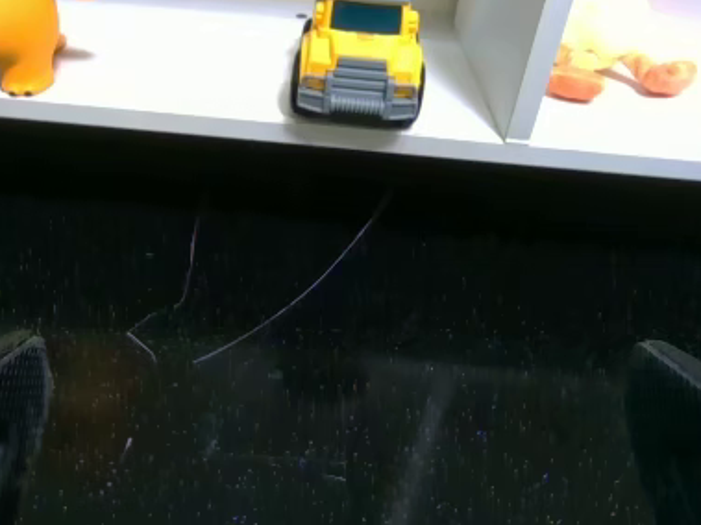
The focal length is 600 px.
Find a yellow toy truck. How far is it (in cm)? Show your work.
Pixel: (359, 71)
Edges: (303, 28), (419, 41)
Size in the image = sqrt((419 - 303)**2 + (41 - 28)**2) = 117 px
Physical size ~ 5.5 cm
Distance from the camera = focal length * physical size / size in the image = 600 * 5.5 / 117 = 28.2 cm
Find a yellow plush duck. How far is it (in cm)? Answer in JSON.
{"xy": [605, 34], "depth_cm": 33.6}
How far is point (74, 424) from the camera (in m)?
0.255
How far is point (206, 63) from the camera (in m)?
0.344
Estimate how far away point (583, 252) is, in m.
0.381
